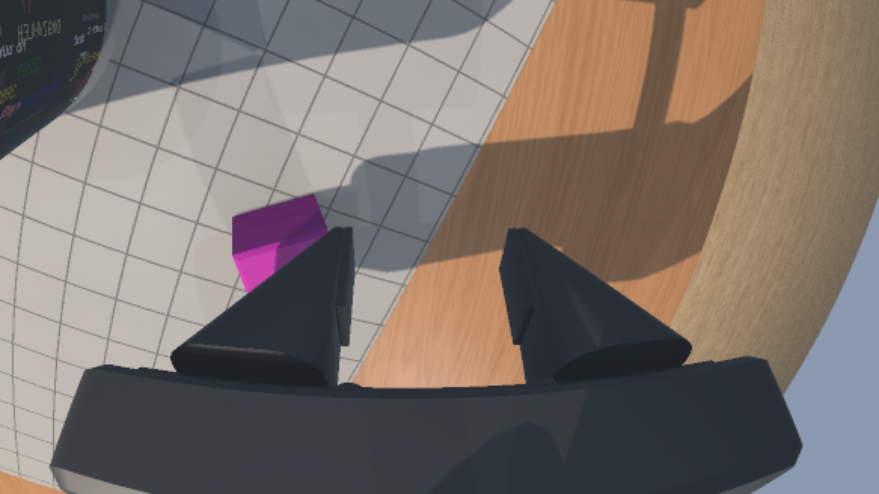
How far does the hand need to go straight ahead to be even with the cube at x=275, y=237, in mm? 6 mm
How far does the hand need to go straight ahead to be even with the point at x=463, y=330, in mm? 30 mm
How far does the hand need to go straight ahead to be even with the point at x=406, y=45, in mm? 54 mm
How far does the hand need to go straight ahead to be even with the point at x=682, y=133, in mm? 86 mm
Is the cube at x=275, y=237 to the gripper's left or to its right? left
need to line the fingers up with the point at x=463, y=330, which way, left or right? right
